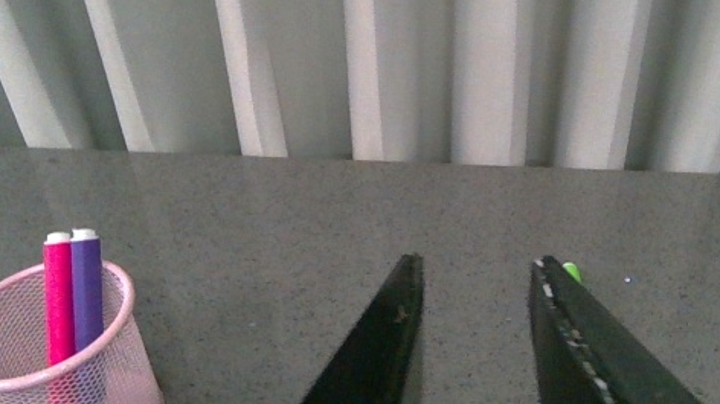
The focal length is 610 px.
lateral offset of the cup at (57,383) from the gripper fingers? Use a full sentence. Lining my fingers up with the cup at (57,383) takes a sideways move of 18.2 cm to the left.
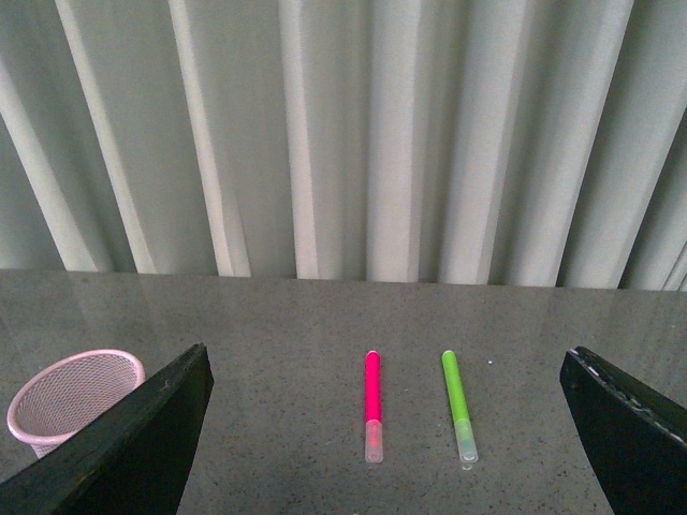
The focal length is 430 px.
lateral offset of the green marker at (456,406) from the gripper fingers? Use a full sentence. Lining my fingers up with the green marker at (456,406) takes a sideways move of 10.3 cm to the right.
